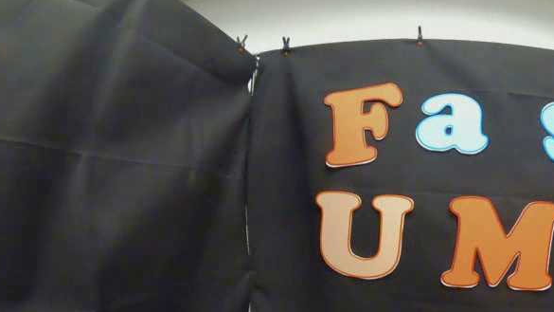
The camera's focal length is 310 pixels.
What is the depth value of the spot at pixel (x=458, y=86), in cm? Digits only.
74.6
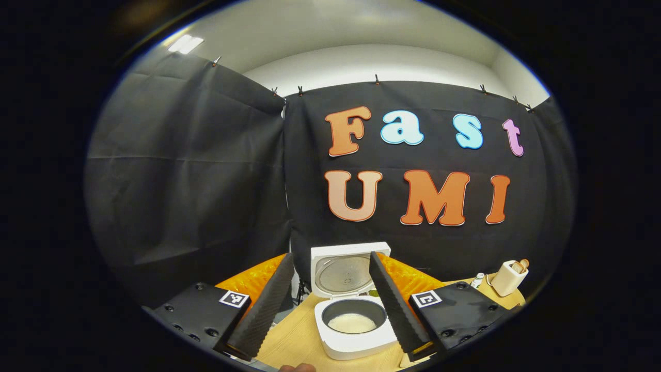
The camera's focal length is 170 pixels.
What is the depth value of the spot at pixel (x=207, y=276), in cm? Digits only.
47.3
